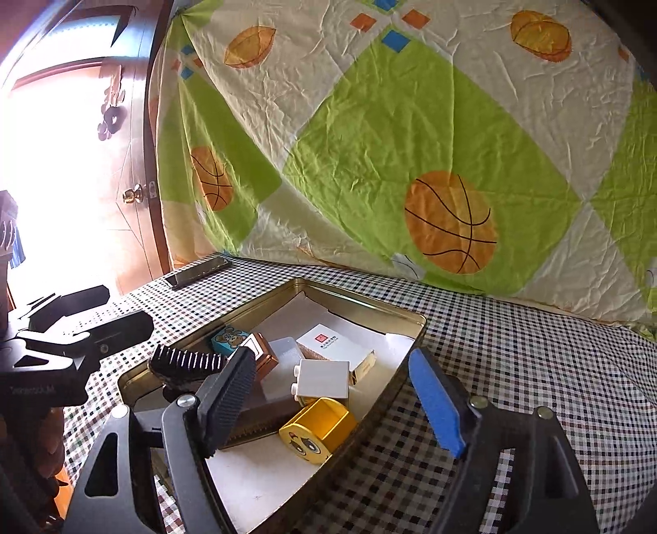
<question>distance camera the white card box at (x=335, y=343)
[centimetres] Round it.</question>
<answer>It's roughly 26 cm from the lens.</answer>
<question>For the surface at (x=315, y=368) and the blue bear block at (x=226, y=339), which is farther from the camera?</question>
<answer>The farther one is the blue bear block at (x=226, y=339).</answer>
<question>Distance of the gold metal tin at (x=361, y=300) from the lens (centimetres)? Round it.</question>
<answer>About 32 cm.</answer>
<question>Give me the depth of the yellow face block at (x=318, y=429). [centimetres] Round it.</question>
<answer>It's roughly 14 cm from the lens.</answer>
<question>what is distance between the white brick at (x=322, y=380) and the dark phone at (x=197, y=273)
[centimetres] Round it.</question>
<answer>roughly 45 cm</answer>
<question>What is the direct line distance between the yellow face block at (x=318, y=429) and the tablecloth at (x=534, y=370) (centimetres)? Round it.</question>
<answer>Best guess: 28 cm.</answer>
